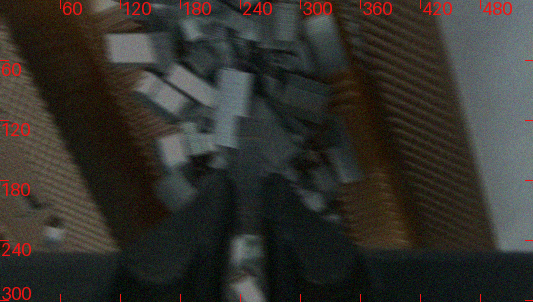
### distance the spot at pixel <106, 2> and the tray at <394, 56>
108 millimetres

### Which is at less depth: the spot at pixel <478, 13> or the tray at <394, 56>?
the tray at <394, 56>

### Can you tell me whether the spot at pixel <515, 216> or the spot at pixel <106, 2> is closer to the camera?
the spot at pixel <106, 2>

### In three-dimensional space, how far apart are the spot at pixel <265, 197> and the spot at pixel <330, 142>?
57 millimetres

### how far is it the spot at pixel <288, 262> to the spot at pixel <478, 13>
133 millimetres

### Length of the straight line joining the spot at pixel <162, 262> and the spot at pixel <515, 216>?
169 millimetres

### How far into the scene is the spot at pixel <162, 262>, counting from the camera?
72 millimetres

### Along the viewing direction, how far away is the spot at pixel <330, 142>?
169 millimetres

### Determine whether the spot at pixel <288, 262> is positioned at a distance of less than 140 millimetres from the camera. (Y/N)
Y

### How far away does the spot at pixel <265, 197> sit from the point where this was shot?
120 millimetres

